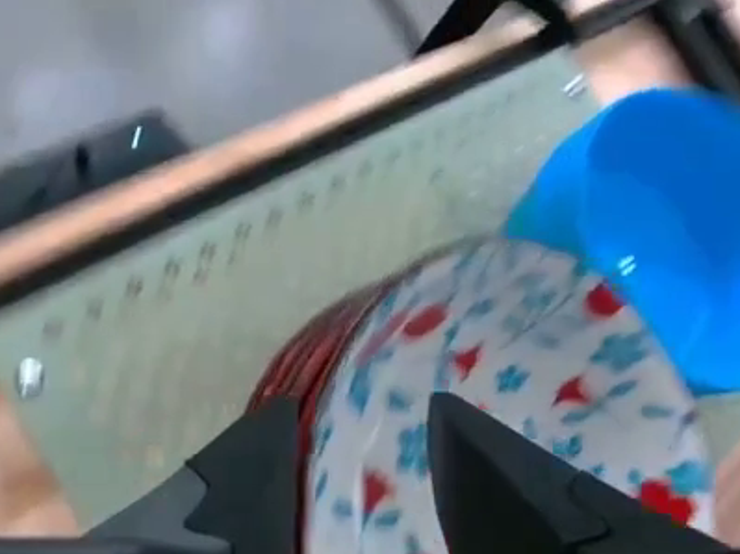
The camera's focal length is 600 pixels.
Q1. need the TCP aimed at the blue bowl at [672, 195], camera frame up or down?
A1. Up

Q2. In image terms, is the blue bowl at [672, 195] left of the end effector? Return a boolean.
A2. False

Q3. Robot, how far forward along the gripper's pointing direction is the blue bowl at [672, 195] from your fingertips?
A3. 0.190m

